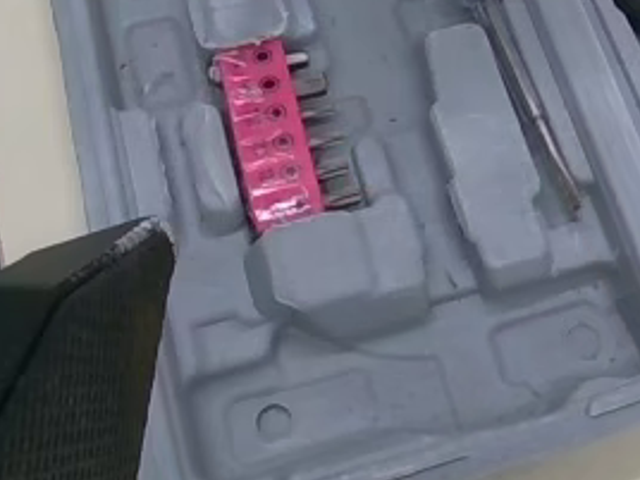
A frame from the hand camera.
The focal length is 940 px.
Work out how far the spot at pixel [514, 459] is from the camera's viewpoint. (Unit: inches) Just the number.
7.3
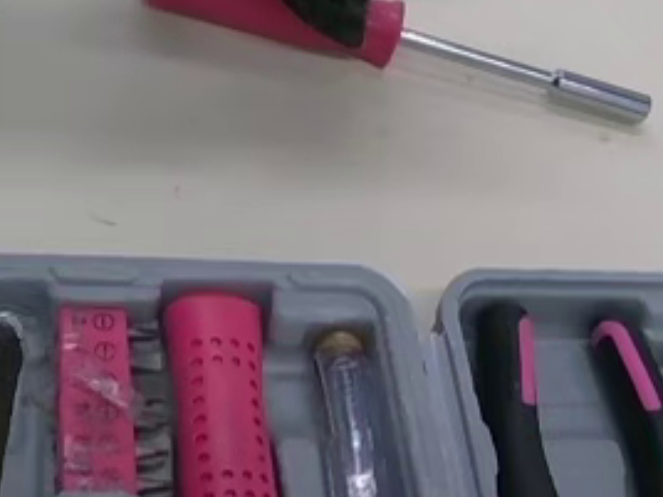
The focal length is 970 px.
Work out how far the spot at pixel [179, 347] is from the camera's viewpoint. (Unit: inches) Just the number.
8.8
